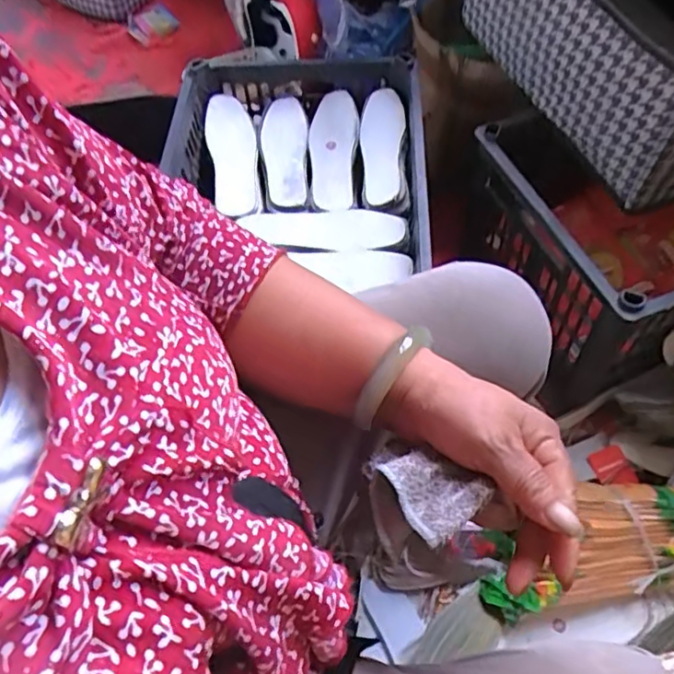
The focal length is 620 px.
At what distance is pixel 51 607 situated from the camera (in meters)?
0.184

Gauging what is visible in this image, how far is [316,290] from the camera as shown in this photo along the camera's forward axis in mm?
396

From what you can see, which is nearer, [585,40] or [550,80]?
[585,40]

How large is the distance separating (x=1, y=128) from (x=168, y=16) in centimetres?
154.5

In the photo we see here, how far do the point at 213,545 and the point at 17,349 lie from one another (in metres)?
0.105

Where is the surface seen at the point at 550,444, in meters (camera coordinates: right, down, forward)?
(0.118, 0.059, 0.341)

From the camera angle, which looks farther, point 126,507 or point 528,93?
point 528,93

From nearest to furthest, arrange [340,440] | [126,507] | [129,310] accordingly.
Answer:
[126,507]
[129,310]
[340,440]

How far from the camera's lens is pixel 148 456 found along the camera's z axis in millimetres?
236

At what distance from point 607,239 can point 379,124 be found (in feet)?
1.335

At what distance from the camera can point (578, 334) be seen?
0.825m

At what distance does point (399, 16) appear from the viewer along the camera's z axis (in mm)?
1068

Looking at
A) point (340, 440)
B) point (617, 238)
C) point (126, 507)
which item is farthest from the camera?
point (617, 238)

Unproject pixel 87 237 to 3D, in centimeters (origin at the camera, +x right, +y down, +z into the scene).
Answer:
(-10.8, -4.3, 26.7)

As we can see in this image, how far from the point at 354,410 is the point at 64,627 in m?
0.231

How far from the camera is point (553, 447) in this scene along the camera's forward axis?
1.121 ft

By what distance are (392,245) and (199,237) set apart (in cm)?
43.6

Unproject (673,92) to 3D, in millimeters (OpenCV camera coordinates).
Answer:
(331, -240, 607)

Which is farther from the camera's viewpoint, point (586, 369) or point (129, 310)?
point (586, 369)

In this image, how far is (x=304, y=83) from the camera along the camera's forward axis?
104.2 cm

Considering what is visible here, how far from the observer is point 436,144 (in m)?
1.049

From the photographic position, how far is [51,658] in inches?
7.04

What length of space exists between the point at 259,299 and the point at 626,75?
19.62 inches
